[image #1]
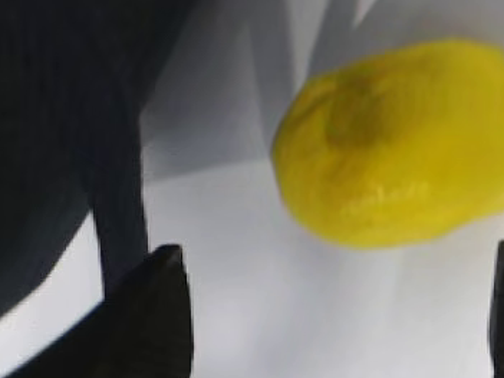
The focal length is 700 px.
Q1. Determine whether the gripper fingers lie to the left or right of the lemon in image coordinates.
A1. Left.

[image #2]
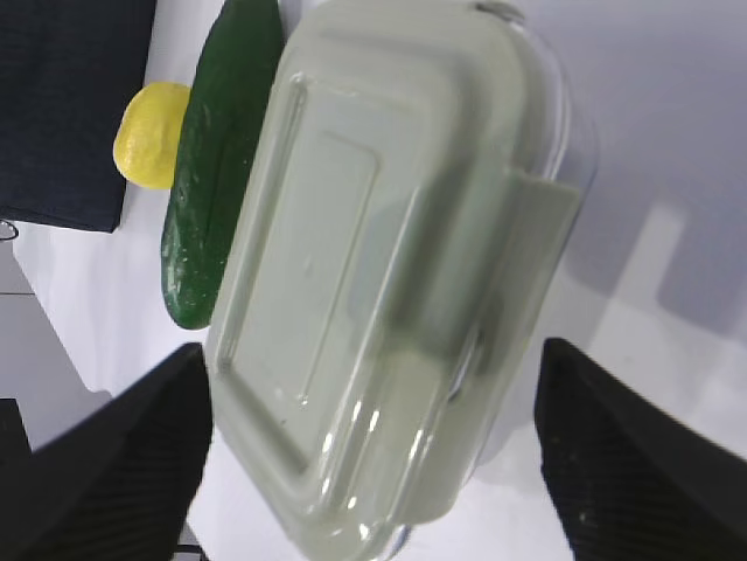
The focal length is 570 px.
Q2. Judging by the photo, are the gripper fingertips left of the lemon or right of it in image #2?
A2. Right.

